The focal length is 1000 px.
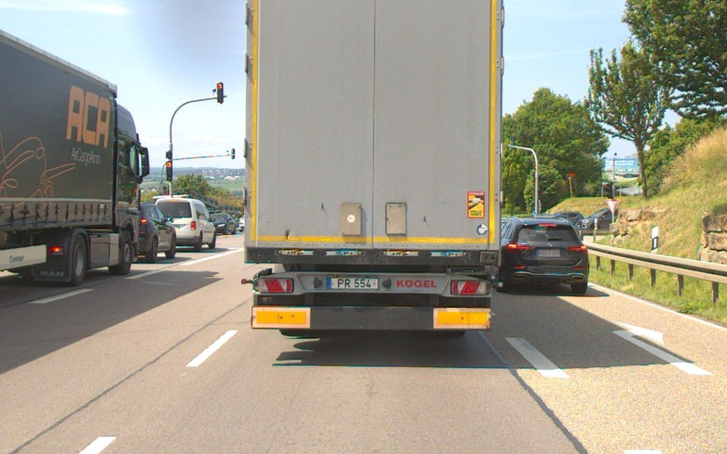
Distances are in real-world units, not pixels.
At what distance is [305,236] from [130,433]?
10.7 ft

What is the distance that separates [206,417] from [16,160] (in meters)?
9.48

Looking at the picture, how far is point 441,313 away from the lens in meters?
9.82

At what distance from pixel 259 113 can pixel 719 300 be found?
10.5 metres

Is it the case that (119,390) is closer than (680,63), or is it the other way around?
(119,390)

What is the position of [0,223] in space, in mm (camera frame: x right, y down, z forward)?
(-5472, -52, 15112)

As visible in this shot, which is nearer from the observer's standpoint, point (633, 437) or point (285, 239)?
point (633, 437)

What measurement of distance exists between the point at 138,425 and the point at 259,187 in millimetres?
3240

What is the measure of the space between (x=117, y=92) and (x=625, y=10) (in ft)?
37.8

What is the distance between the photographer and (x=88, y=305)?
15773 mm

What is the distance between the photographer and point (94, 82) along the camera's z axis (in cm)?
1965

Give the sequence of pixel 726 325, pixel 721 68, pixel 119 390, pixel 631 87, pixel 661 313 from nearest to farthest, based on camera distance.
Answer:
1. pixel 119 390
2. pixel 726 325
3. pixel 661 313
4. pixel 721 68
5. pixel 631 87

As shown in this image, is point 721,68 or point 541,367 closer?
point 541,367

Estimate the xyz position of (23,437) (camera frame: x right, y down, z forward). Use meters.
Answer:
(-2.29, 1.35, 6.77)

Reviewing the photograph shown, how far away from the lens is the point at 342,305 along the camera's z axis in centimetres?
1070

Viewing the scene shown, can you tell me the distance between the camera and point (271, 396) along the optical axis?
8.37 meters

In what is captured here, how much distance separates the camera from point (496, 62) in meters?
9.62

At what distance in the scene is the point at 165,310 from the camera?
1519cm

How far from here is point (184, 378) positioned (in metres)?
9.06

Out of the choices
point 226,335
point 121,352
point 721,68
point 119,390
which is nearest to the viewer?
point 119,390

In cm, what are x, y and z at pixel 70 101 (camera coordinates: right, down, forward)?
(-537, -220, 1832)

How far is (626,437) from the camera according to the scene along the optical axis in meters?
7.01

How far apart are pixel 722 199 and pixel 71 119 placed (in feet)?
54.3
